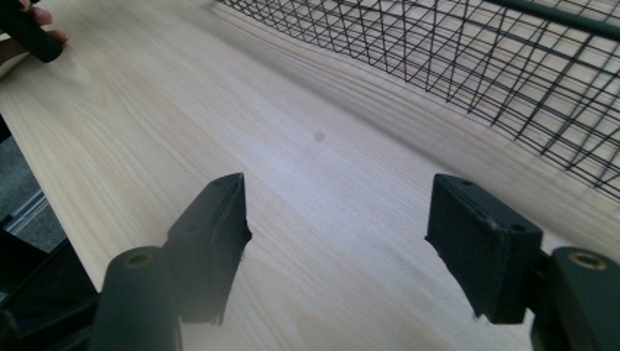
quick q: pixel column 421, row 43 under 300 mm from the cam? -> yes
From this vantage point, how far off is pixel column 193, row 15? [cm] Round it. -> 28 cm
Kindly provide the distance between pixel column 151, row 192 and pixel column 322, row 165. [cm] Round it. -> 11 cm
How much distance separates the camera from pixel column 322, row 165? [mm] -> 182 mm
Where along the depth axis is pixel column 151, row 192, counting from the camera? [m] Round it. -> 0.20 m
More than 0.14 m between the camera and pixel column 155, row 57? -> yes
